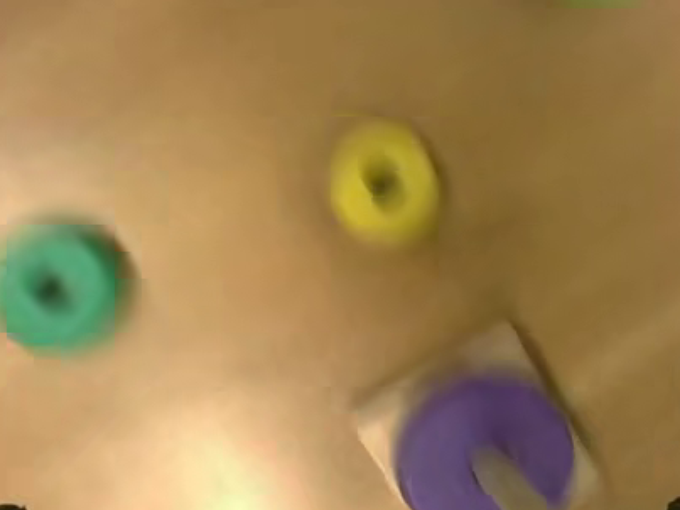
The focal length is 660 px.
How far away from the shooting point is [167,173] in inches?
12.34

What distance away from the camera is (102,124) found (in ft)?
1.028

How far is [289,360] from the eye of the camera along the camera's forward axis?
313 mm

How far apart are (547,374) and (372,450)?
0.309 ft

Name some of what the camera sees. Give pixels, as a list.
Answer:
- dark green ring (58, 286)

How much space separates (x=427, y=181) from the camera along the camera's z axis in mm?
297

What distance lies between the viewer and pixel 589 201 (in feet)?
1.049

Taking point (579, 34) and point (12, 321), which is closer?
point (12, 321)

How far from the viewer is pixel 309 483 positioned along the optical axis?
1.021 feet

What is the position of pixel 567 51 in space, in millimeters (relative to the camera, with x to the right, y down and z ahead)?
(108, -96, 321)

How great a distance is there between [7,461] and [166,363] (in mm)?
90

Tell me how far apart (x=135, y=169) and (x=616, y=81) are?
233mm

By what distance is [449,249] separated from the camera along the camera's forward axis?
317mm

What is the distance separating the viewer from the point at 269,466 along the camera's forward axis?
31.1 cm

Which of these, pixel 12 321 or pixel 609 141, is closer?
pixel 12 321

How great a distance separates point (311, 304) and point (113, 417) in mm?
109

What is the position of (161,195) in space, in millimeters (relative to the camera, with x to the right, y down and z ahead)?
(-84, -28, 313)
